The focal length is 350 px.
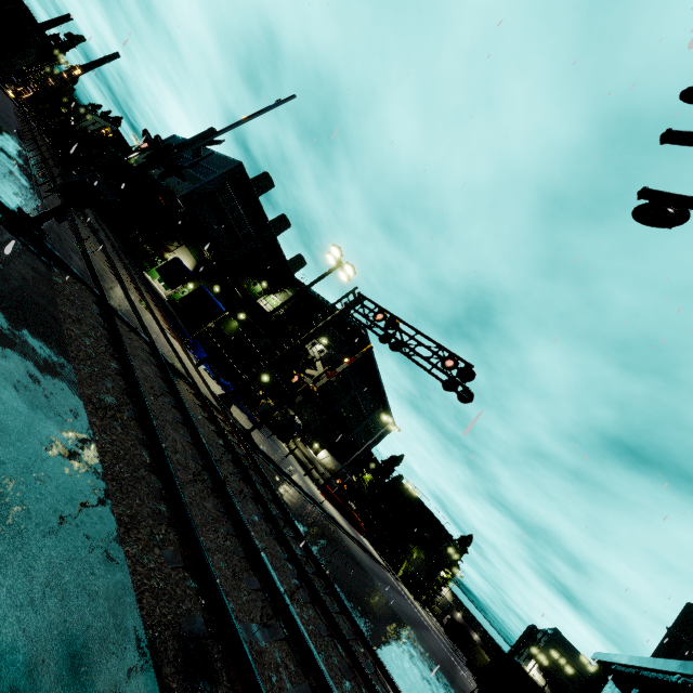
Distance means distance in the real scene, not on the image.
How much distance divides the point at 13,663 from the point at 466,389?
1295 centimetres

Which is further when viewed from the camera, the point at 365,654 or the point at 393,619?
the point at 393,619

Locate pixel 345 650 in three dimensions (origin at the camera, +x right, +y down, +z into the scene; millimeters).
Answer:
(-11, 6064, 6918)

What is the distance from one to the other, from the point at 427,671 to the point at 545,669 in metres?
60.1

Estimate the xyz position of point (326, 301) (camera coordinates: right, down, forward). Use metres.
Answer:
(-2.58, -5.79, 44.66)

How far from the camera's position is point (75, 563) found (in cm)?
296

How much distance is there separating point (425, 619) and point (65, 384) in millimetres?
57140

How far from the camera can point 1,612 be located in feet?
7.23

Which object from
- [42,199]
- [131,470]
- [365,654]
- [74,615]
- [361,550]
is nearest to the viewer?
[74,615]

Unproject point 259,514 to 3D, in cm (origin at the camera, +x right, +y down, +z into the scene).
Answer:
(-221, 427, 880)

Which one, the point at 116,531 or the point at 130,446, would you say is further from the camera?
the point at 130,446

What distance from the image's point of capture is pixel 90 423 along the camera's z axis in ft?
15.8

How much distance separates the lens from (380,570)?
124ft

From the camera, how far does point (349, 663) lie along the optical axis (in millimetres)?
6633

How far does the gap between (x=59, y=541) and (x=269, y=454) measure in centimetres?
1632

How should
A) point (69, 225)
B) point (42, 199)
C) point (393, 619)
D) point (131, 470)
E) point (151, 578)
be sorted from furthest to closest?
point (393, 619) → point (69, 225) → point (42, 199) → point (131, 470) → point (151, 578)

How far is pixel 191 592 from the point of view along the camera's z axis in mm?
3920

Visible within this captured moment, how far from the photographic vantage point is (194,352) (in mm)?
22094

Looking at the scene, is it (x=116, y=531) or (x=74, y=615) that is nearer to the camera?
(x=74, y=615)

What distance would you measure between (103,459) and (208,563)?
6.20 feet

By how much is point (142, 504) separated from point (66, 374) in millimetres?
2429

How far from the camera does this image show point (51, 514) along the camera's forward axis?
10.2 ft

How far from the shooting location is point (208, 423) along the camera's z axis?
11086mm
